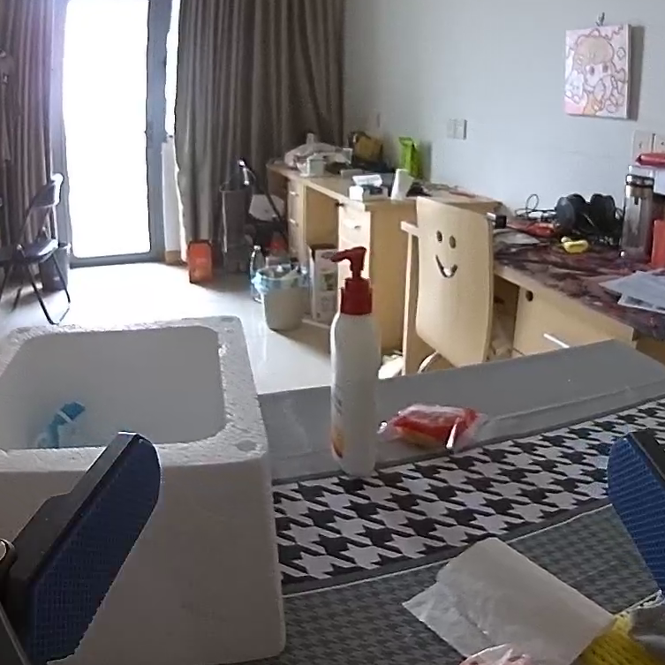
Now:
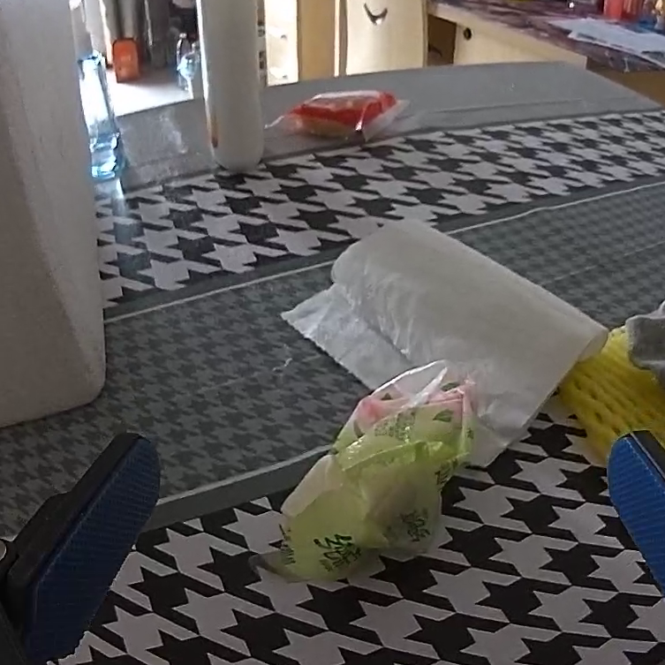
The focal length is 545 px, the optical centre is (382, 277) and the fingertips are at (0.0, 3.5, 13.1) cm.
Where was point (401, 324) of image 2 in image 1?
[484, 616]
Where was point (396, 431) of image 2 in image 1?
out of view
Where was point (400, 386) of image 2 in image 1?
[483, 656]
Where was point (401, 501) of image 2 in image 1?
out of view
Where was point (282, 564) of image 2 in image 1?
out of view
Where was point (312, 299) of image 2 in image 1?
[422, 593]
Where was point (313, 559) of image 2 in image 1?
out of view
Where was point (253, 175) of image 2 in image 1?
[368, 481]
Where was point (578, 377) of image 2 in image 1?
[594, 647]
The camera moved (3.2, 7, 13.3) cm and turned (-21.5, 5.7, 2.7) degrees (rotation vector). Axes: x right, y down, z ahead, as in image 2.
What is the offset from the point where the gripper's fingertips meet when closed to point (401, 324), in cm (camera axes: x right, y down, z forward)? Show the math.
Match in image 1: (484, 616)
Lens distortion: too large to triangulate
Depth by eye ≈ 22.4 cm
Right of the camera = (x − centre x) × depth / focal length = (401 − 382) × 22.4 / 545 = 0.8 cm
Down from the camera = (y − centre y) × depth / focal length = (324 − 277) × 22.4 / 545 = 1.9 cm
From the fingertips = (right, down, depth) − fingertips = (0.8, 1.9, 22.4) − (0.0, 3.5, 13.1) = (0.8, -1.6, 9.3) cm
Between the fingers? no
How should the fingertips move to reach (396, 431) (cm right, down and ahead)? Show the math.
Match in image 1: out of view, so can't triangulate
Depth by eye ≈ 15.5 cm
Right of the camera = (x − centre x) × depth / focal length = (396 − 382) × 15.5 / 545 = 0.4 cm
Down from the camera = (y − centre y) × depth / focal length = (431 − 277) × 15.5 / 545 = 4.4 cm
From the fingertips = (right, down, depth) − fingertips = (0.4, 4.4, 15.5) − (0.0, 3.5, 13.1) = (0.4, 0.9, 2.4) cm
Between the fingers? no
